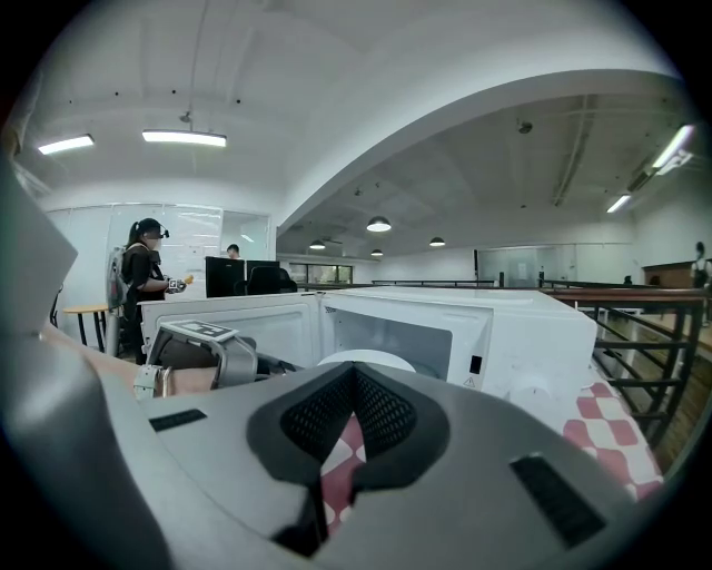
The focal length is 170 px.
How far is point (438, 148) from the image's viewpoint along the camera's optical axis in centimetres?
229.3

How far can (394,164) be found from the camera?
9.142ft

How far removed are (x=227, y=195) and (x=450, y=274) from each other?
251.26 inches

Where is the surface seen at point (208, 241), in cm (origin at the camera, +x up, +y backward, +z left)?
(76.9, -237.8, 263.4)

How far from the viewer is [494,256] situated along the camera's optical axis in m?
4.611

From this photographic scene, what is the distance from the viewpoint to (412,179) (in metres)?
3.289

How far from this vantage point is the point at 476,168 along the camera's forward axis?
263.2 cm

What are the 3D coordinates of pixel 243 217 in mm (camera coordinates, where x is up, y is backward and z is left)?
(1294, -2788, 2211)

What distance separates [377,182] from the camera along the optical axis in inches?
130.54

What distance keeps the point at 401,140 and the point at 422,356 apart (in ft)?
4.879

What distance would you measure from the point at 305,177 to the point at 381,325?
2613 millimetres

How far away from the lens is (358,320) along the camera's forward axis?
487 millimetres

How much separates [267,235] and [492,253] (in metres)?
6.440

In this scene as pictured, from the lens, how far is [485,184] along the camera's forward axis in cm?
305.9

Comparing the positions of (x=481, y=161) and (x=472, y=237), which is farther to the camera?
(x=472, y=237)

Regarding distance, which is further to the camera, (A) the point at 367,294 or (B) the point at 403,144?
(B) the point at 403,144

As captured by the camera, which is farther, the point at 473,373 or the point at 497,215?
the point at 497,215
